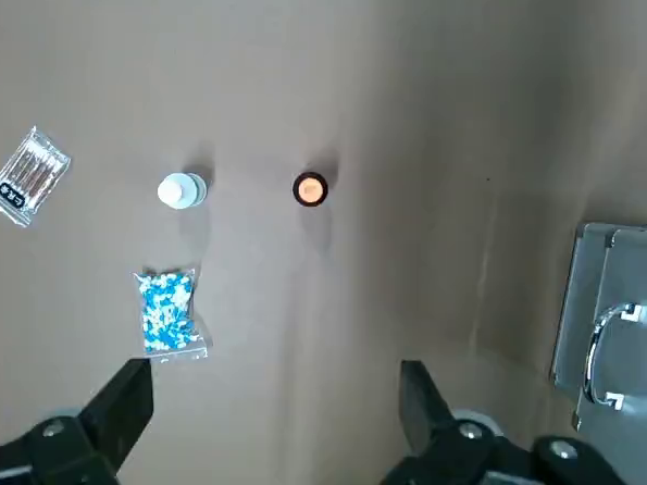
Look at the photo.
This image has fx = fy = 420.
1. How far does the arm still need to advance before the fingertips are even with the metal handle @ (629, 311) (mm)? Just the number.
266
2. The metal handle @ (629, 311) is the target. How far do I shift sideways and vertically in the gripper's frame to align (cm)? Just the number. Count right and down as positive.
33.5, 6.5
